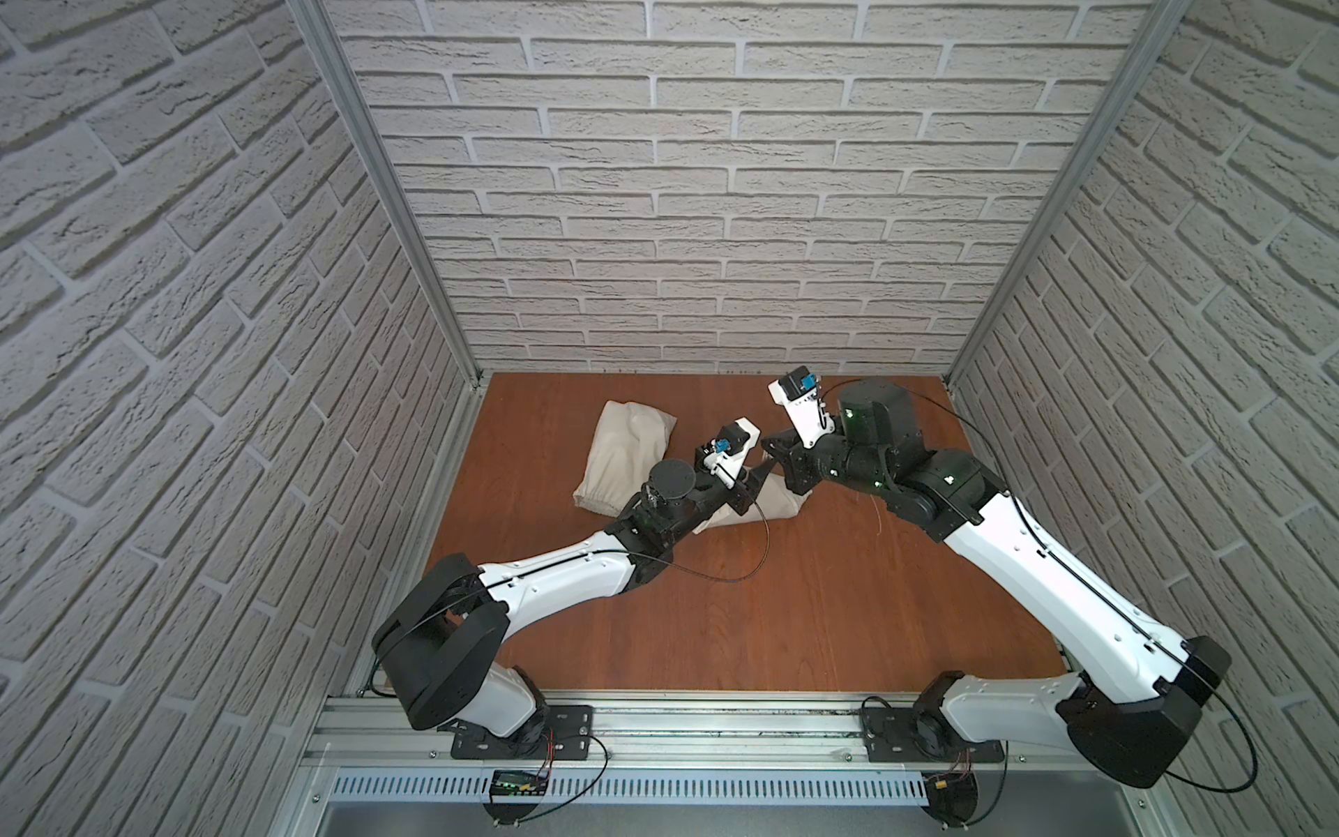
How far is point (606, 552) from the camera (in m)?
0.585
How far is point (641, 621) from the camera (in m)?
0.866
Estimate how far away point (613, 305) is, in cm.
111.2
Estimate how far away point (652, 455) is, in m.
1.003
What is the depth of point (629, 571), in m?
0.586
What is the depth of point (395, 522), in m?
0.961
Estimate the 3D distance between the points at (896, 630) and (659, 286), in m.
0.798
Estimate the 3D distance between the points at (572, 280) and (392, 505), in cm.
56.2
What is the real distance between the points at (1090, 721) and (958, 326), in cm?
91.3
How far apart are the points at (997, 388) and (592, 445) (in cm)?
88.4
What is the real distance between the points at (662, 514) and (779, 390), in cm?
20.4
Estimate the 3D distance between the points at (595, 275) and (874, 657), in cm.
88.5
